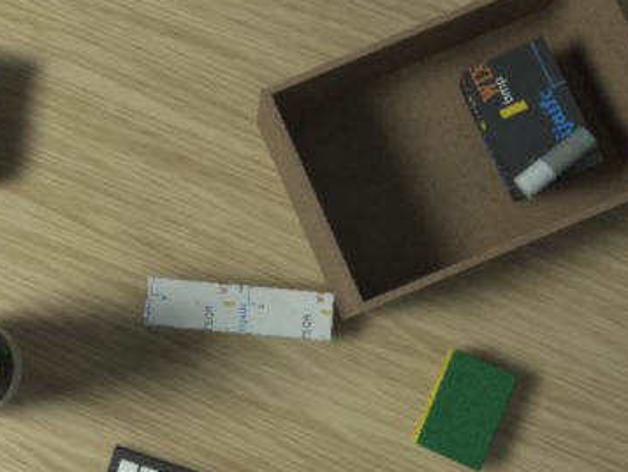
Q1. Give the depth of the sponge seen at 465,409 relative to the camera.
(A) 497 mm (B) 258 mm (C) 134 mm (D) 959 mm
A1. D

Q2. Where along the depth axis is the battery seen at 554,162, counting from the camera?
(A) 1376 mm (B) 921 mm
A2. B

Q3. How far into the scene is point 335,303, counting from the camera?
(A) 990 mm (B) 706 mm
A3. A

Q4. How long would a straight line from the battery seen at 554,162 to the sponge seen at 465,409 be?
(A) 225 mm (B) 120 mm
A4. A

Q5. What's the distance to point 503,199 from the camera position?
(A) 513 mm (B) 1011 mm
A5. B

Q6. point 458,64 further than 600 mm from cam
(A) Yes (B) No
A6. A

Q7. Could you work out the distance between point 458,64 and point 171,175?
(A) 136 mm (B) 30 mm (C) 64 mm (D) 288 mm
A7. D

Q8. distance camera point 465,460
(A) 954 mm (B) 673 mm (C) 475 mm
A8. A

